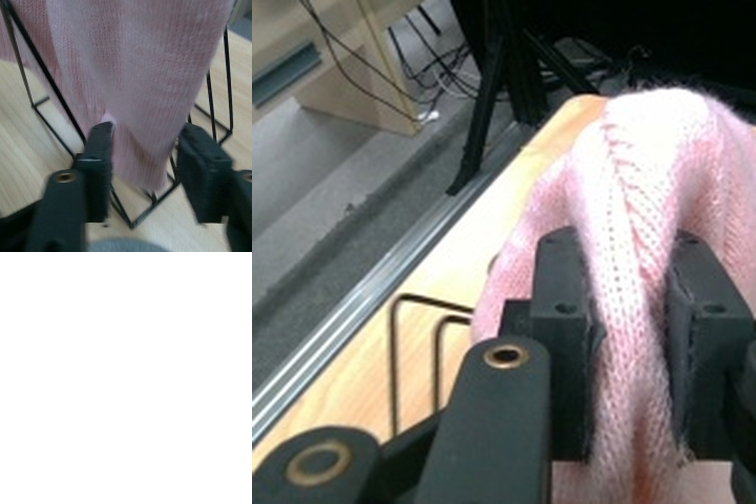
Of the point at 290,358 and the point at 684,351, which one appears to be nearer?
the point at 684,351

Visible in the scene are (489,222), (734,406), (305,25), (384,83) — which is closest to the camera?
(734,406)

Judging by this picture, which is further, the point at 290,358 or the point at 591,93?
the point at 591,93

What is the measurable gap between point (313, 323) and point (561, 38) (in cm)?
107.3

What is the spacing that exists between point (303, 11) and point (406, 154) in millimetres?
464

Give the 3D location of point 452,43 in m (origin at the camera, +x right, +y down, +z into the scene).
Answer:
(-0.190, -0.784, 2.038)

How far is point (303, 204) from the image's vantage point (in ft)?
5.229

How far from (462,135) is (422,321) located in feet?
4.132

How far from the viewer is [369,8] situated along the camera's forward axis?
1464 mm

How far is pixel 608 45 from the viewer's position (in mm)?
1523

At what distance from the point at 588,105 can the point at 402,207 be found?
967mm

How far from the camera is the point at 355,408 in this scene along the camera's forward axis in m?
0.416

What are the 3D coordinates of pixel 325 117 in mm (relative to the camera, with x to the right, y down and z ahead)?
(-598, -455, 1887)

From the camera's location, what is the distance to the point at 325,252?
4.722 feet

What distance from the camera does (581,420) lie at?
0.260 feet

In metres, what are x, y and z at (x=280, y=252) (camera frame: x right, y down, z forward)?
(-0.579, -0.001, 1.480)

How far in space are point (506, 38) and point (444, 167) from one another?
0.403 metres

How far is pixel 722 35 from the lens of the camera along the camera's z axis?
4.117 feet

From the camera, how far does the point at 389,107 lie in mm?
1668

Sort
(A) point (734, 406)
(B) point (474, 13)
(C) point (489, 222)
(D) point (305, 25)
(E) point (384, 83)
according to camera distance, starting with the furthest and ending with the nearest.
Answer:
(E) point (384, 83)
(B) point (474, 13)
(D) point (305, 25)
(C) point (489, 222)
(A) point (734, 406)

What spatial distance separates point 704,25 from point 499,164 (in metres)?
0.646

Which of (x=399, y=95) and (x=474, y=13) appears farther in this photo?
(x=399, y=95)

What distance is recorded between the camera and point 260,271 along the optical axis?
1446 mm
